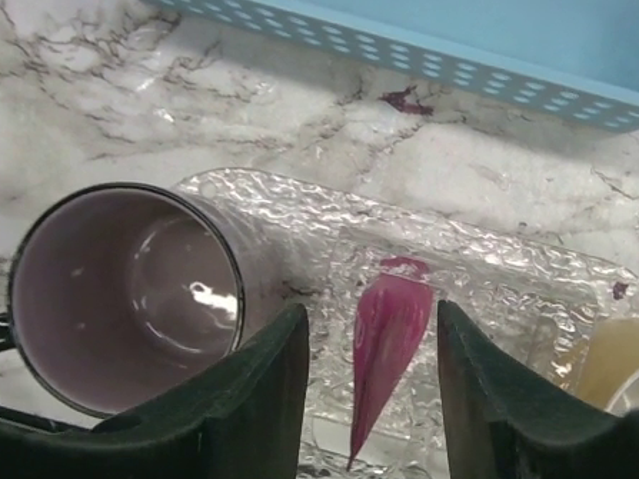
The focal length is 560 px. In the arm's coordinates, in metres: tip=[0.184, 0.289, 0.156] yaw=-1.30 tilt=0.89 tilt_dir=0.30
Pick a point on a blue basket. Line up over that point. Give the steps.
Blue basket: at (592, 10)
Going straight down, the gripper lands at: (397, 286)
Error right in the picture ≈ 0.103 m
Error up in the picture ≈ 0.139 m
Picture right, in the arm's axes = (cos(yaw), sin(yaw)) = (cos(-1.30), sin(-1.30)) = (0.267, -0.964)
Picture up, in the arm's axes = (-sin(yaw), cos(yaw)) = (0.964, 0.267)
Move = error right · picture right + error up · picture up = 0.103 · (0.267, -0.964) + 0.139 · (0.964, 0.267) = (0.161, -0.062) m
Target = tip + move = (0.184, 0.289) + (0.161, -0.062) = (0.345, 0.227) m
Length of the move = √(0.161² + (-0.062)²) = 0.173 m
Lined up before the move (within 0.02 m)? 0.173 ≥ 0.02, so no
